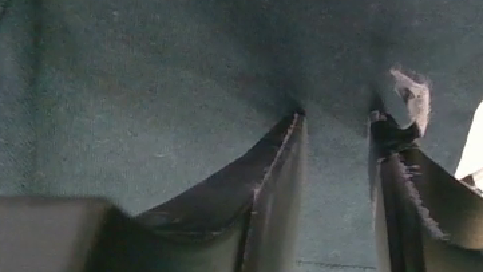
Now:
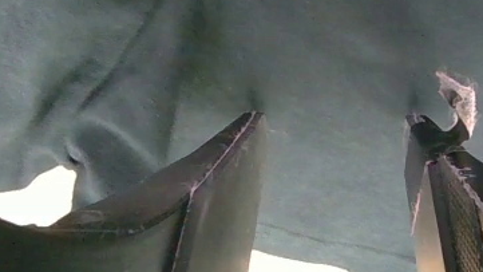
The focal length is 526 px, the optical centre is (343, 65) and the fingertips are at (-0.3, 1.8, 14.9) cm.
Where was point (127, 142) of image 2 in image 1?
out of view
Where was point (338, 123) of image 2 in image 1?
[226, 139]
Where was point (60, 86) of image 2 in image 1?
out of view
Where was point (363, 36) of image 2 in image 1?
[226, 47]
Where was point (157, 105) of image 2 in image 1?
[10, 143]
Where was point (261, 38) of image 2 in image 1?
[118, 59]
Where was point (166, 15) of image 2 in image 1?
[4, 45]
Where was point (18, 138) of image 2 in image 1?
out of view
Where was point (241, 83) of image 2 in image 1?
[109, 109]
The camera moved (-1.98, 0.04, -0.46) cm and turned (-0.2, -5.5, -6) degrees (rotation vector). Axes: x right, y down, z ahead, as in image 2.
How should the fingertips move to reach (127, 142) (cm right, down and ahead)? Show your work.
Same point in image 1: out of view, so can't triangulate
Estimated depth ≈ 14.2 cm
Right of the camera = (x - centre x) * depth / focal length = (127 - 343) * 14.2 / 526 = -5.8 cm
Down from the camera = (y - centre y) * depth / focal length = (142 - 65) * 14.2 / 526 = 2.1 cm
Offset = (right, down, depth) - fingertips = (-5.8, 2.1, 14.2) - (-0.3, 1.8, 14.9) = (-5.5, 0.3, -0.7) cm
Between the fingers? no
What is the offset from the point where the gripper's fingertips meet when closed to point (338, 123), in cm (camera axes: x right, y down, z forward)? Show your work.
Same point in image 1: (226, 139)
Lens distortion: small
Without the rotation = (226, 139) rotated by (0.2, 5.5, 6) degrees = (271, 126)
Shift in x = 271 - 338 = -67 px
Pixels from centre = 271 - 343 = -72 px
Depth = (focal length * move right - pixels from centre * move ahead) / shift = (526 * (-1.98) - (-72) * (-0.46)) / (-67) = (-1041.48 - 33.12) / (-67) = -1074.6 / (-67) = 16.0 cm
Right of the camera = (x - centre x) * depth / focal length = (338 - 343) * 16.0 / 526 = -0.2 cm
Down from the camera = (y - centre y) * depth / focal length = (123 - 65) * 16.0 / 526 = 1.8 cm
Offset = (right, down, depth) - fingertips = (-0.2, 1.8, 16.0) - (-0.3, 1.8, 14.9) = (0.1, 0.0, 1.1) cm
Between the fingers? maybe
